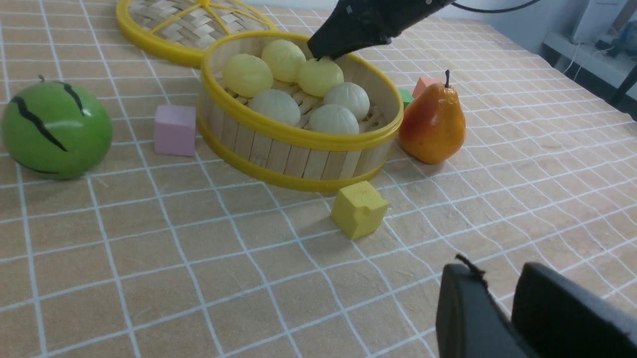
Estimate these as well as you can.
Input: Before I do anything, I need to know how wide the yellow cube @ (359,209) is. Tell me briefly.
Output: Measured across, the yellow cube @ (359,209) comes to 4.8 cm.
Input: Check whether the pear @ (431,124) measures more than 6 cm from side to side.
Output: Yes
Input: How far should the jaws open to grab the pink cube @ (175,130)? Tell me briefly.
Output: For the pink cube @ (175,130), the width is 3.6 cm.
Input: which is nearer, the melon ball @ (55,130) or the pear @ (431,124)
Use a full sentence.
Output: In the comparison between the melon ball @ (55,130) and the pear @ (431,124), the closer to the camera is the melon ball.
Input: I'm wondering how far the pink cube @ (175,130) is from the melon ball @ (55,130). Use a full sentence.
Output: As the crow flies, the melon ball @ (55,130) to the pink cube @ (175,130) is 10.5 cm.
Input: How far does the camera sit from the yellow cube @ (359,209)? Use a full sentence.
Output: In this image, the depth of the yellow cube @ (359,209) is roughly 39.0 cm.
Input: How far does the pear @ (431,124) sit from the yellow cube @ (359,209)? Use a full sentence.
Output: Measured point to point, the yellow cube @ (359,209) and the pear @ (431,124) are 16.7 cm apart.
